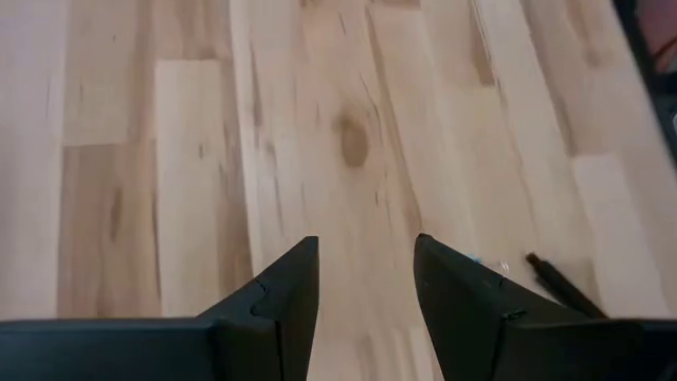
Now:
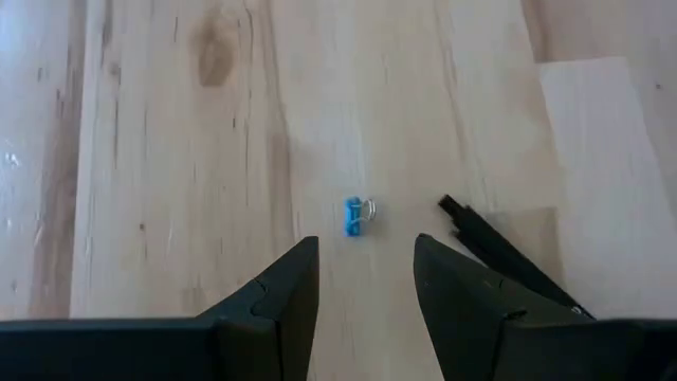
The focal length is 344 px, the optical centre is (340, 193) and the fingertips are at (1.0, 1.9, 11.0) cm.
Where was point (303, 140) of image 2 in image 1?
[430, 215]
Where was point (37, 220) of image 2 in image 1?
[217, 286]
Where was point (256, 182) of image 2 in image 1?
[400, 249]
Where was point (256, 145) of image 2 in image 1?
[396, 218]
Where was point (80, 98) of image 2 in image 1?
[242, 172]
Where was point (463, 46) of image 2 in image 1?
[524, 142]
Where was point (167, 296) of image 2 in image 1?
[343, 346]
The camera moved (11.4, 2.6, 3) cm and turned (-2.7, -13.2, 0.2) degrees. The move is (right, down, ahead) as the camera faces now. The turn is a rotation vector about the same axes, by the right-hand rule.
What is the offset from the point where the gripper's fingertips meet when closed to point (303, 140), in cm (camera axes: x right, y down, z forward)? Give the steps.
In image 1: (430, 215)
Lens distortion: small
With the camera's turn undone = (430, 215) rotated by (2.7, 13.2, -0.2) degrees = (522, 199)
Shift in x = 522 - 303 = 219 px
Pixels from centre = 522 - 340 = 182 px
Depth = (focal length * move right - pixels from centre * move ahead) / shift = (344 * 11.4 - 182 * 3) / 219 = (3921.6 - 546) / 219 = 3375.6 / 219 = 15.4 cm
Right of the camera = (x - centre x) * depth / focal length = (303 - 340) * 15.4 / 344 = -1.7 cm
Down from the camera = (y - centre y) * depth / focal length = (140 - 193) * 15.4 / 344 = -2.4 cm
From the fingertips = (right, down, depth) - fingertips = (-1.7, -2.4, 15.4) - (1.0, 1.9, 11.0) = (-2.7, -4.3, 4.4) cm
Would closing now pinch that exact spot? no
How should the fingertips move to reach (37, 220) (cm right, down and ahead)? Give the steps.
In image 1: (217, 286)
Lens distortion: small
With the camera's turn undone = (217, 286) rotated by (2.7, 13.2, -0.2) degrees = (302, 265)
Shift in x = 302 - 37 = 265 px
Pixels from centre = 302 - 340 = -38 px
Depth = (focal length * move right - pixels from centre * move ahead) / shift = (344 * 11.4 - (-38) * 3) / 265 = (3921.6 - (-114)) / 265 = 4035.6 / 265 = 15.2 cm
Right of the camera: about -13.6 cm
Down from the camera: about 1.2 cm
From the fingertips = (right, down, depth) - fingertips = (-13.6, 1.2, 15.2) - (1.0, 1.9, 11.0) = (-14.6, -0.7, 4.2) cm
Would closing now pinch that exact spot? no
